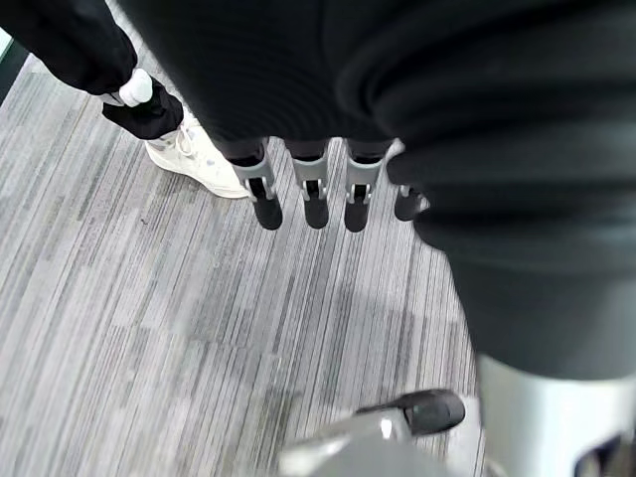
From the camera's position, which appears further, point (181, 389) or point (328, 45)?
point (181, 389)

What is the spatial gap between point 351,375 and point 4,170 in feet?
2.899

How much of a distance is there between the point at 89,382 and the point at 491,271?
709 mm

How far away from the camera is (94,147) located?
0.668 metres

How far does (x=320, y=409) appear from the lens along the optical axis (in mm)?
516

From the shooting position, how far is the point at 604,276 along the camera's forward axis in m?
0.060

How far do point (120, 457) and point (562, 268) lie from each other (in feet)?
2.297

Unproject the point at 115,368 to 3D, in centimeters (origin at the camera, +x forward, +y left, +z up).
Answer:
(55.0, 38.4, -21.9)

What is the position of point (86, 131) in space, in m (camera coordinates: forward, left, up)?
(0.680, 0.541, 0.264)

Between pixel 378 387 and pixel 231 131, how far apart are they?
524 mm

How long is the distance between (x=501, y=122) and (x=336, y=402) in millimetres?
545

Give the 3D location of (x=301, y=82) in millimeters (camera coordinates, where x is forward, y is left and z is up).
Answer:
(67, 5, 37)

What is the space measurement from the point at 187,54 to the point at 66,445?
2.416 ft

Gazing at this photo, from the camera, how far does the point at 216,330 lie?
0.556m

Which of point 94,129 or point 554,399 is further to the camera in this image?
point 94,129

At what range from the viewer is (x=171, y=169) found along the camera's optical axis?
606mm

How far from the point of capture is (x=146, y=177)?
25.28 inches

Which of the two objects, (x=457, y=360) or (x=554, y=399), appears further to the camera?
(x=457, y=360)

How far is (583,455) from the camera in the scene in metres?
0.075

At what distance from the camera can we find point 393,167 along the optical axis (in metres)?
0.073

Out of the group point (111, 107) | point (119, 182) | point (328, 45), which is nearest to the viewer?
point (328, 45)

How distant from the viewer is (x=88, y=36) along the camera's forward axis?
33.6cm

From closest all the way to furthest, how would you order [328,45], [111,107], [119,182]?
1. [328,45]
2. [111,107]
3. [119,182]
